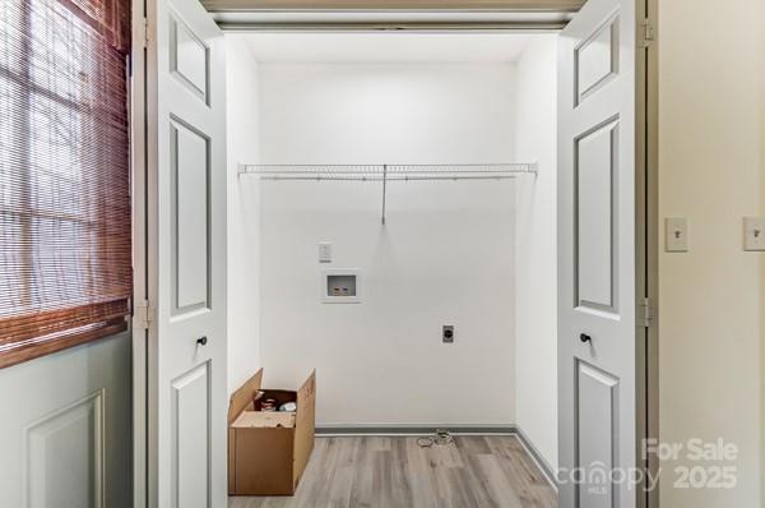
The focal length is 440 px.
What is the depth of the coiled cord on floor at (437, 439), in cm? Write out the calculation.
Endpoints: (416, 442), (452, 436)
Actual size ≈ 24.9 cm
Size in pixels = √((452 − 416)² + (442 − 436)²) = 36 px
Distance = focal length × actual size ÷ size in pixels = 440 × 24.9 ÷ 36 = 304.3 cm
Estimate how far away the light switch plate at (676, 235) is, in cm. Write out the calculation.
Endpoints: (676, 217), (676, 252)
Actual size ≈ 10.8 cm
Size in pixels = 252 − 217 = 35 px
Distance = focal length × actual size ÷ size in pixels = 440 × 10.8 ÷ 35 = 135.8 cm
